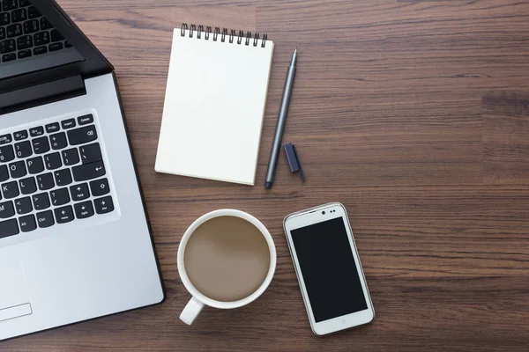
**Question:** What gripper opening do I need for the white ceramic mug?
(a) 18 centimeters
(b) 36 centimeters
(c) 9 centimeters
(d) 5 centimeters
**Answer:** c

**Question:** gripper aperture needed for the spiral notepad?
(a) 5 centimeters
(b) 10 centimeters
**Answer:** b

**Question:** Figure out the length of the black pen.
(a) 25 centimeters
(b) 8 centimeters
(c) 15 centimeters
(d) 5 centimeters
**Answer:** c

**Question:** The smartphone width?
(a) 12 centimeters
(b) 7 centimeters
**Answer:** b

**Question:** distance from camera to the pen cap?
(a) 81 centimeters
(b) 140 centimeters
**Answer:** a

